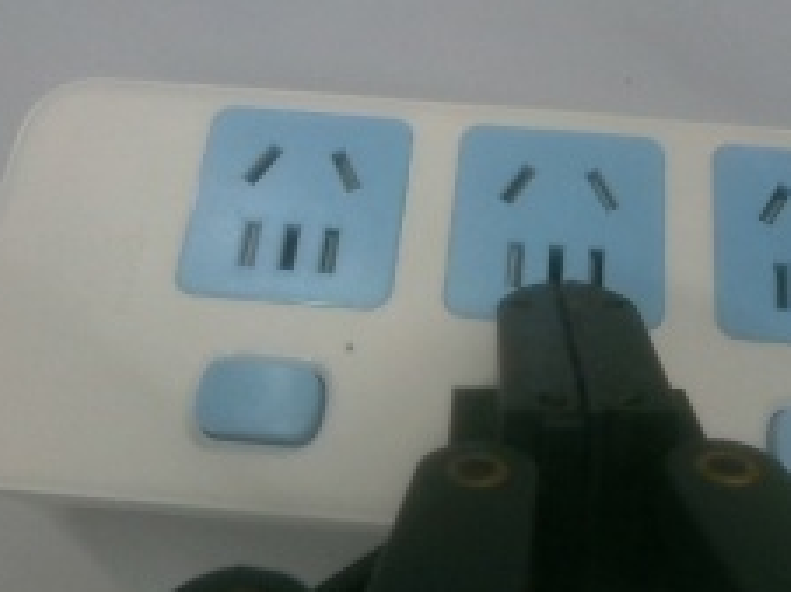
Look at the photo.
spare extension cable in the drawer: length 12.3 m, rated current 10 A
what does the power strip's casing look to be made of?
The casing looks like it's made of plastic.

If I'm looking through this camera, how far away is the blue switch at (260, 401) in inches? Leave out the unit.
4.3

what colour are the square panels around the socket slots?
The square socket panels are light blue.

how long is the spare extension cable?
The spare extension cable is 12.3 m long.

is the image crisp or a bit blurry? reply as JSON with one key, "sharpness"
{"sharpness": "a bit blurry"}

